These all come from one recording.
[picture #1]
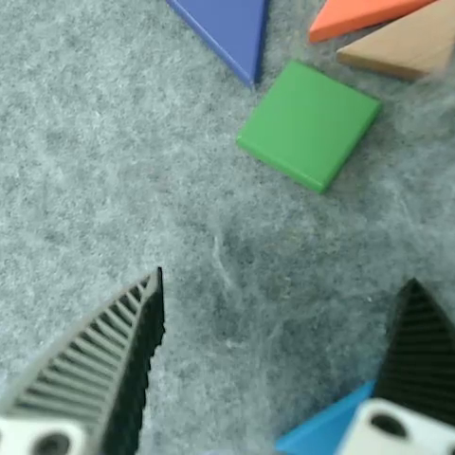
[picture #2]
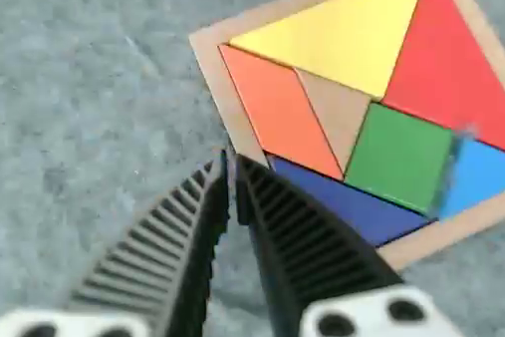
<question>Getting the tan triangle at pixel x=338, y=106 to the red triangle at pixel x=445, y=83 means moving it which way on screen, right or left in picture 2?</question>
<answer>right</answer>
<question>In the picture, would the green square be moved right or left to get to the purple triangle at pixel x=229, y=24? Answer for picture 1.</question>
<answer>left</answer>
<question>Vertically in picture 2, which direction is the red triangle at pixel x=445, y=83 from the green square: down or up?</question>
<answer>up</answer>
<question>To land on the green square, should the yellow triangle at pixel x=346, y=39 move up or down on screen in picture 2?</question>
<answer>down</answer>
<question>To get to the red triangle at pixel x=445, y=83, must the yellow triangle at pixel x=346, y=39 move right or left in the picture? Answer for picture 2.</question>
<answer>right</answer>
